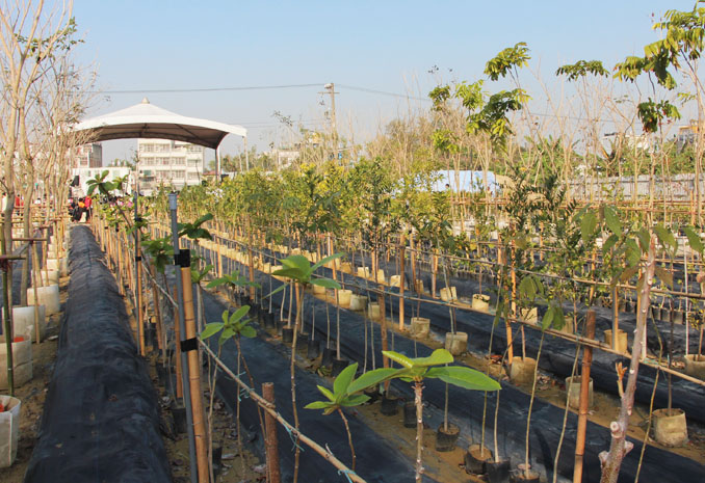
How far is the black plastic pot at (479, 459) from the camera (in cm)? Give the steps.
Endpoints: (478, 444), (478, 475)
Physical span: about 22.5 cm
Apparent span = 475 - 444 = 31 px
Focal length: about 560 px
Depth = focal length * physical span / apparent span = 560 * 22.5 / 31 = 406.5 cm
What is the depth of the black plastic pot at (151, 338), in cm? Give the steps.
Endpoints: (149, 322), (153, 350)
Physical span: about 35.6 cm
Apparent span = sqrt((153 - 149)^2 + (350 - 322)^2) = 28 px
Depth = focal length * physical span / apparent span = 560 * 35.6 / 28 = 712.0 cm
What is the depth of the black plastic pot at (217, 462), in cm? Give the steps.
Endpoints: (216, 445), (216, 479)
Physical span: about 25.2 cm
Apparent span = 479 - 445 = 34 px
Depth = focal length * physical span / apparent span = 560 * 25.2 / 34 = 415.1 cm
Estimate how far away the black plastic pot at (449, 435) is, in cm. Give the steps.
Endpoints: (449, 422), (449, 451)
Physical span: about 22.6 cm
Apparent span = 451 - 422 = 29 px
Depth = focal length * physical span / apparent span = 560 * 22.6 / 29 = 436.4 cm
